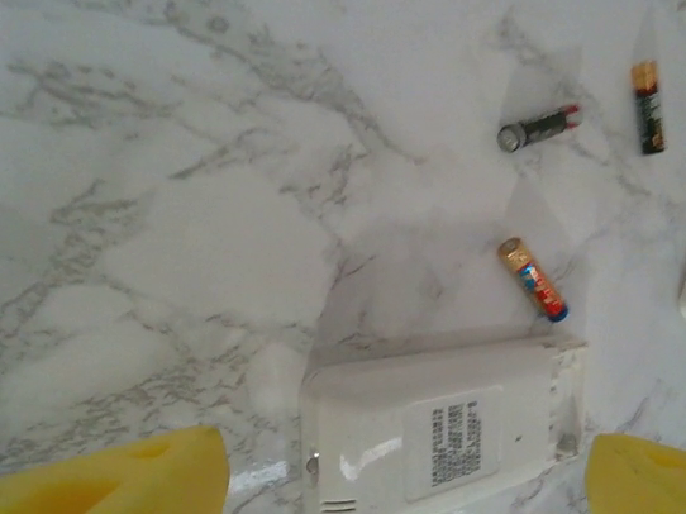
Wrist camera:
Q1. Find the distance between the coppery battery at [646, 72] and the camera. Report lengths in cm.
A1. 23.3 cm

Q2. so is the coppery battery at [646, 72] left of the tool tip or what
Yes or no?
A2. No

